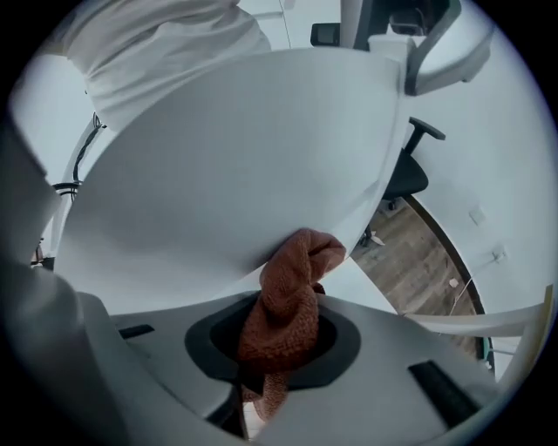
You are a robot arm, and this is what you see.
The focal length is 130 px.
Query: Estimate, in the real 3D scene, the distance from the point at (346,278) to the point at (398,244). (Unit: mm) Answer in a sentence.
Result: A straight line from the point at (346,278) to the point at (398,244) would be 649 mm long.
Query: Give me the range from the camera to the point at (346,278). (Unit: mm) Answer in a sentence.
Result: Measured from the camera, the point at (346,278) is 332 mm away.
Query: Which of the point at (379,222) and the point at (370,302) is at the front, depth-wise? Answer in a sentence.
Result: Between the point at (379,222) and the point at (370,302), the one that comes first in depth is the point at (370,302).
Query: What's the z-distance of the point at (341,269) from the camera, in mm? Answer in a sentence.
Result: Seen from the camera, the point at (341,269) lies at a depth of 347 mm.
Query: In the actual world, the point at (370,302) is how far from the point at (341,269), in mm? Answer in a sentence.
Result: As the crow flies, the point at (370,302) to the point at (341,269) is 127 mm.
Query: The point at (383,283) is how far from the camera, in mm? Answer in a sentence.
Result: The camera is separated from the point at (383,283) by 599 mm.
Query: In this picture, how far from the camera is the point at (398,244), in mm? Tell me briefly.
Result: The point at (398,244) sits 661 mm from the camera.
